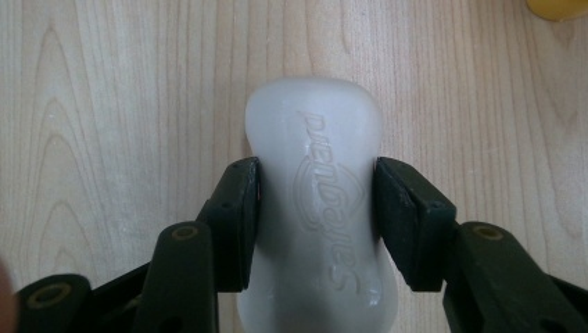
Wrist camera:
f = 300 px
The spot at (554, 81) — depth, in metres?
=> 0.129 metres
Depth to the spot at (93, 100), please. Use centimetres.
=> 13.1 centimetres
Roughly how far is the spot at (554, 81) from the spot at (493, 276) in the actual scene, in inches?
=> 4.7 inches
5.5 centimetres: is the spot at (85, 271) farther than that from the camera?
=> yes
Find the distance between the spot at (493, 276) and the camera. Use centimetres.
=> 5.5 centimetres
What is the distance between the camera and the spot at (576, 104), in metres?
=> 0.129 metres
